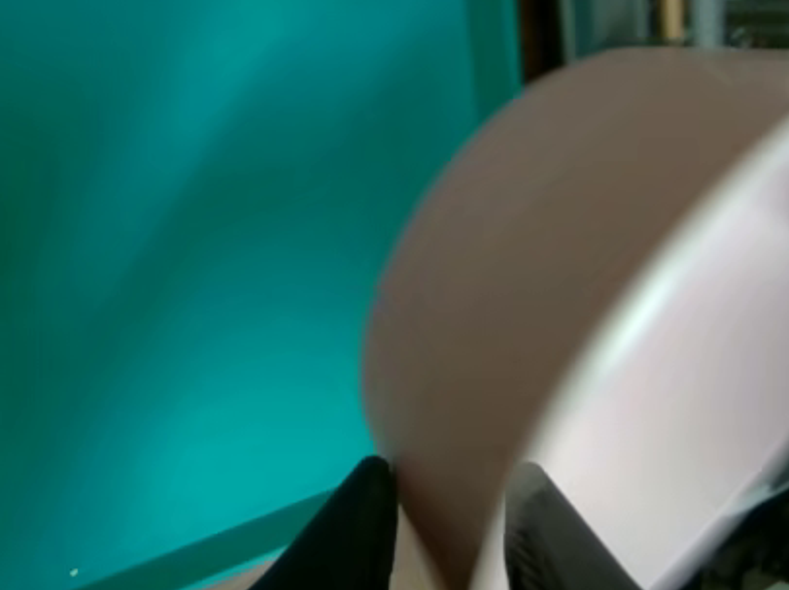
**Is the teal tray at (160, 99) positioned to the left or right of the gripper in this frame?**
Left.

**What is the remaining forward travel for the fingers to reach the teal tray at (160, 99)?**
About 160 mm.

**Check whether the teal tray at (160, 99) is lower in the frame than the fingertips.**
No.

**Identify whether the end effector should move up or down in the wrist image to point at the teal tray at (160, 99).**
Up.

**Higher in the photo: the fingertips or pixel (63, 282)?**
Pixel (63, 282).

